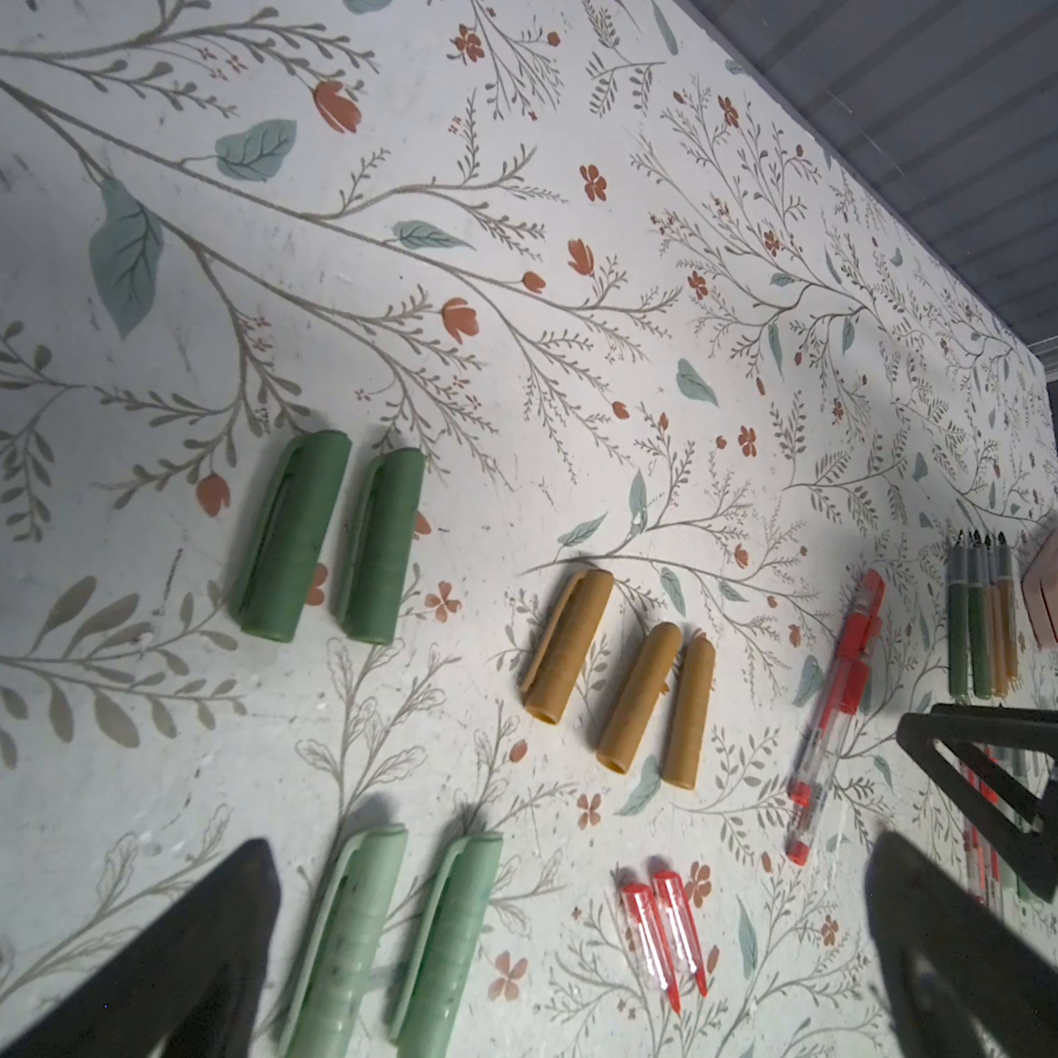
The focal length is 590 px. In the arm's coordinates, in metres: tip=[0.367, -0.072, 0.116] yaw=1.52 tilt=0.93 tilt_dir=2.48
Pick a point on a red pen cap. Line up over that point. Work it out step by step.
Red pen cap: pixel (635, 894)
Spot straight below the gripper: (358, 789)
Gap right in the image ≈ 0.104 m
Gap up in the image ≈ -0.042 m
Image right, in the arm's axes = (cos(yaw), sin(yaw)) = (cos(1.52), sin(1.52)) = (0.051, 0.999)
Image up, in the arm's axes = (-sin(yaw), cos(yaw)) = (-0.999, 0.051)
Move = gap right * image right + gap up * image up = 0.104 * (0.051, 0.999) + (-0.042) * (-0.999, 0.051) = (0.047, 0.102) m
Goal = tip + move = (0.367, -0.072) + (0.047, 0.102) = (0.414, 0.030) m
Distance to move = sqrt(0.047^2 + 0.102^2) = 0.112 m
Already lined up (within 0.02 m)? 0.112 >= 0.02, so no
